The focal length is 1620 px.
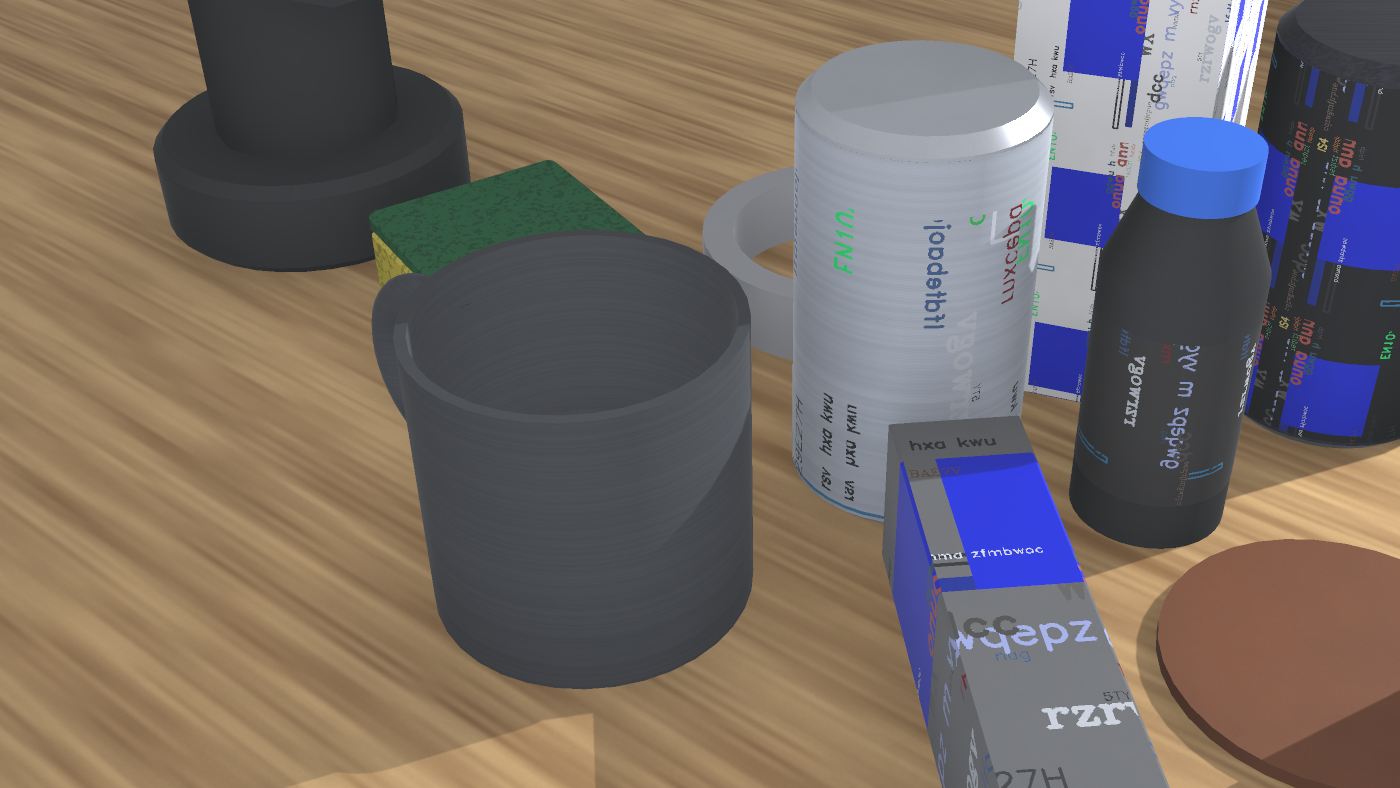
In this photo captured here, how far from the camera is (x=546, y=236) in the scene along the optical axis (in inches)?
17.03

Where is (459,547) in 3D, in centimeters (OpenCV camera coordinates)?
(-5.9, 3.8, 39.9)

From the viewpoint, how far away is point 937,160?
15.35 inches

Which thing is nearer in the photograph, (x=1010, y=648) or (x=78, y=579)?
(x=1010, y=648)

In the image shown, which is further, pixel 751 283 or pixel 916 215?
pixel 751 283

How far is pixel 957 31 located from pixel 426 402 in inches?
17.55

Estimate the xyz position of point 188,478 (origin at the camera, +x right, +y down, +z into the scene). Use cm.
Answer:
(-15.4, 2.5, 48.8)

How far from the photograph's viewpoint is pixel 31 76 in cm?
73.4

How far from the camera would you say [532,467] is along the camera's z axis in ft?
1.22

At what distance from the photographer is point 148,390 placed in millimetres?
526

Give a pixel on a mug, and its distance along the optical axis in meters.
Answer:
(578, 497), 0.376 meters

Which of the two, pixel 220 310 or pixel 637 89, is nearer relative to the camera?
pixel 220 310

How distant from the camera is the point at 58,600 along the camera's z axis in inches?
17.50

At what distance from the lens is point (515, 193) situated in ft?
1.85

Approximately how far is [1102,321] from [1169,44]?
3.05 inches

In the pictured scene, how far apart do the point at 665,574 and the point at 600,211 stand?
0.625 ft

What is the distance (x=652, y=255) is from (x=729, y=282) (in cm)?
3.0

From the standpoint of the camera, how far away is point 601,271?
1.439 ft
